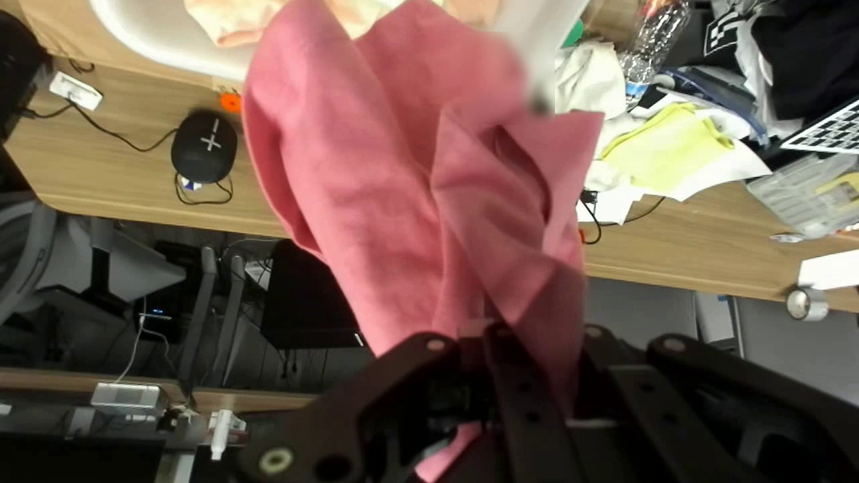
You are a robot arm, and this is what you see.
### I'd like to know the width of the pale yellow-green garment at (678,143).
15.7 cm.

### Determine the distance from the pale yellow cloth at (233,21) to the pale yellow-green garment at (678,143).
71.5 cm.

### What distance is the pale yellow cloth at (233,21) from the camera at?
32.2 cm.

